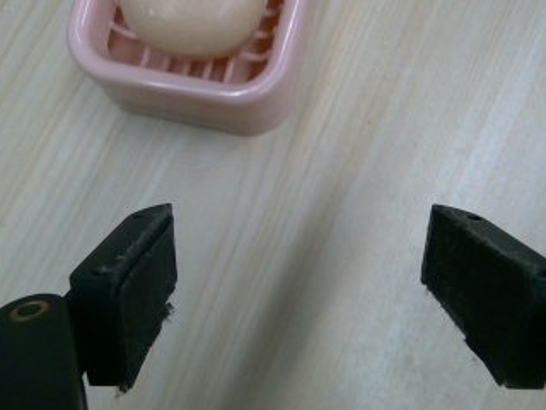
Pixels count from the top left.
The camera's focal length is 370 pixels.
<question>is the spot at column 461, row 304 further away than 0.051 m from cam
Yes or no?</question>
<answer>yes</answer>
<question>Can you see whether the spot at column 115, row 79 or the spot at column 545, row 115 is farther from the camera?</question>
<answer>That would be the spot at column 545, row 115.</answer>
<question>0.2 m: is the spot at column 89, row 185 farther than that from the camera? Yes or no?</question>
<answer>no</answer>
